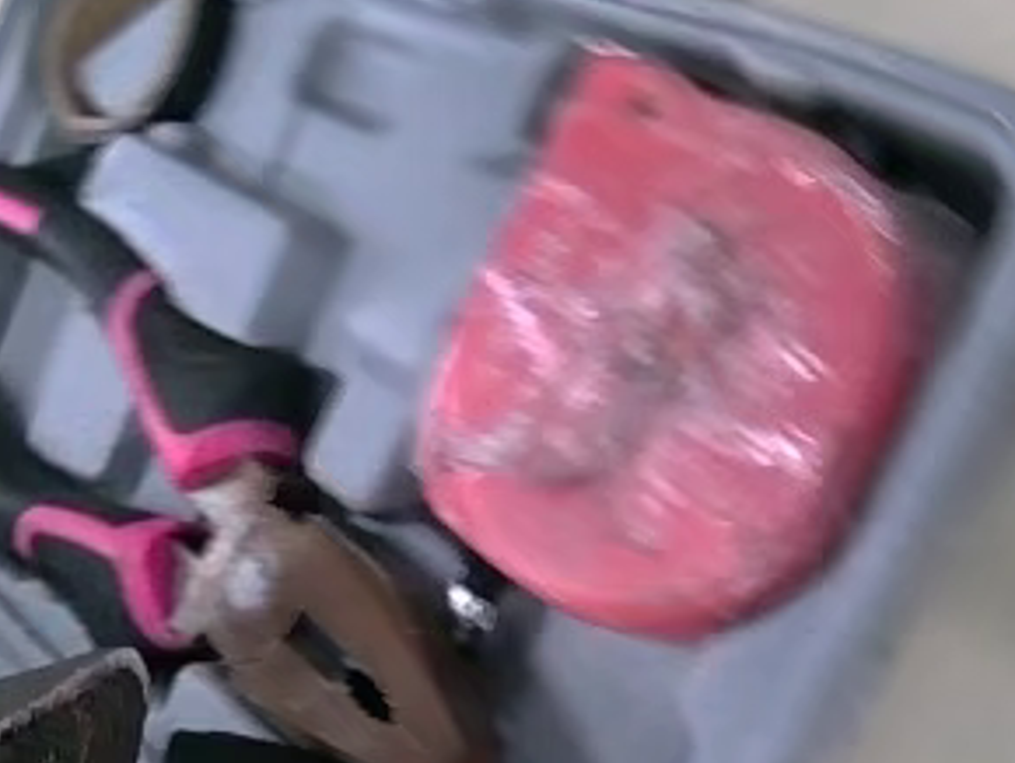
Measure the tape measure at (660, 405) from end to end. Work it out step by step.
Actual span ≈ 5.4 cm
Edges: (566, 609), (792, 124)
Apparent span = √((792 − 566)² + (609 − 124)²) = 535 px
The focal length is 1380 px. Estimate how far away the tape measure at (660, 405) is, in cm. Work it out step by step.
Depth = focal length × actual span ÷ apparent span = 1380 × 5.4 ÷ 535 = 13.9 cm
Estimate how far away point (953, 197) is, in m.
0.14
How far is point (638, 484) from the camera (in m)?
0.14
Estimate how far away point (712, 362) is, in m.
0.14
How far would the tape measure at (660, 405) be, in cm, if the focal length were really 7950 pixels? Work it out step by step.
Depth = focal length × actual span ÷ apparent span = 7950 × 5.4 ÷ 535 = 80.2 cm
